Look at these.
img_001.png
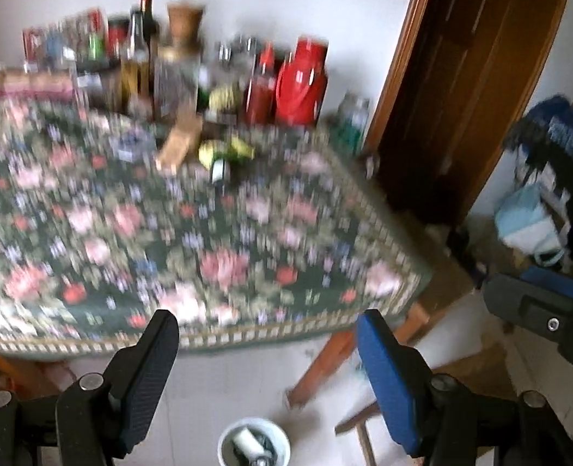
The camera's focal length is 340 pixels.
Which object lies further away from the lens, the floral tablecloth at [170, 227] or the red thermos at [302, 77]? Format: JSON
{"result": "red thermos"}
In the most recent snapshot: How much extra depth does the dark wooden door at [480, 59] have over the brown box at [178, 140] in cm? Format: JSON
{"result_cm": 84.2}
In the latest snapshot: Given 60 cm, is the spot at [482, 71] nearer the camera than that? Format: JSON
{"result": false}
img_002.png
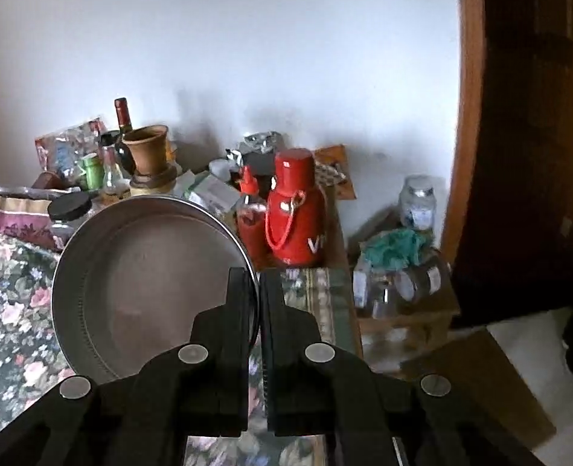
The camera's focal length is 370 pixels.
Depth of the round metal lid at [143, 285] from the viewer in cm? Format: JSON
{"result_cm": 13.1}
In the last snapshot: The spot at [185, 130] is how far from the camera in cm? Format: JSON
{"result_cm": 87.9}
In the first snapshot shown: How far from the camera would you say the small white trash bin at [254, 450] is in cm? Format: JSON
{"result_cm": 76.4}
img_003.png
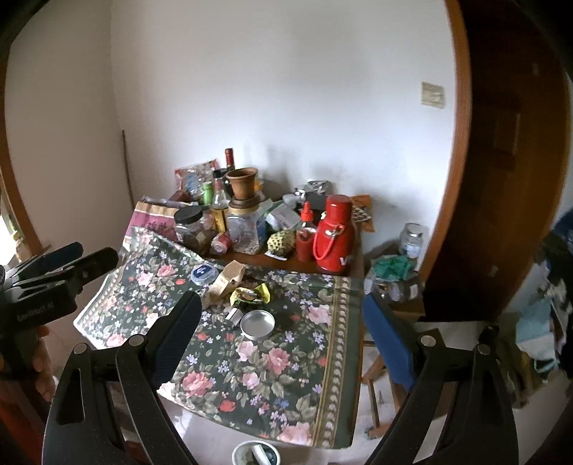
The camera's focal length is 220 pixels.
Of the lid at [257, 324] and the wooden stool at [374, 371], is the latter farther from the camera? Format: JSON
{"result": true}
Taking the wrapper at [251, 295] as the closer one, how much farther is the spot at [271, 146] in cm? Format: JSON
{"result_cm": 27.7}
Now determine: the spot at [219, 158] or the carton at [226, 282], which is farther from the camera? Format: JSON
{"result": "spot at [219, 158]"}
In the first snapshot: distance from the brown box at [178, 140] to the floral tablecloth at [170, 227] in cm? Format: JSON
{"result_cm": 18.4}
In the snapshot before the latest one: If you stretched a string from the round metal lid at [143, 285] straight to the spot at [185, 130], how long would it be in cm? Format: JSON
{"result_cm": 82.1}
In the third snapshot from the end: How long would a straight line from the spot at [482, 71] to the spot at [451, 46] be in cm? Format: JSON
{"result_cm": 24.3}
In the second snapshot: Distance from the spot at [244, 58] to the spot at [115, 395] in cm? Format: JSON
{"result_cm": 83.2}
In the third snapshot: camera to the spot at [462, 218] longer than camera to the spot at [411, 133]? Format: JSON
{"result": true}
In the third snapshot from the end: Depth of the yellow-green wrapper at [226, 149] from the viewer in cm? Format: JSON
{"result_cm": 56.4}
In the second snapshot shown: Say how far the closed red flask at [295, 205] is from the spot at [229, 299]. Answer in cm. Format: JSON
{"result_cm": 47.1}
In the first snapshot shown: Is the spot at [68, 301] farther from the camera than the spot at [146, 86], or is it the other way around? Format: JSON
{"result": "spot at [146, 86]"}
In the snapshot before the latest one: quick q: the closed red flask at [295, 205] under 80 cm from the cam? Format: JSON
{"result": true}
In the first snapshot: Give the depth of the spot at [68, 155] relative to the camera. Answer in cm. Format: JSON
{"result_cm": 50.5}
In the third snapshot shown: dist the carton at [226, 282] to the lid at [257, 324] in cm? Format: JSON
{"result_cm": 13.4}
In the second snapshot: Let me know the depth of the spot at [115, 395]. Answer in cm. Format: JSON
{"result_cm": 7.1}
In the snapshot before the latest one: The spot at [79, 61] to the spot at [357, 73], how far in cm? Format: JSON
{"result_cm": 69.5}
